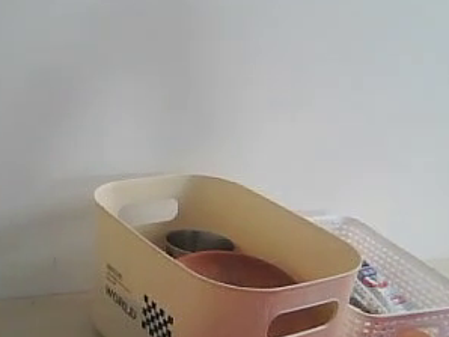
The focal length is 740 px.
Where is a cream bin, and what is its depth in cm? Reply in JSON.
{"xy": [223, 325], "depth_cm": 56.8}
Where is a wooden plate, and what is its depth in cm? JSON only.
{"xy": [234, 267], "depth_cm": 69.5}
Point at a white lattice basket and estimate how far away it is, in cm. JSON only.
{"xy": [421, 310], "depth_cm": 67.2}
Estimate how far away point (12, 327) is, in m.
0.728
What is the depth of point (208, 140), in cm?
79.0
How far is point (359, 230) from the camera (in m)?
0.855
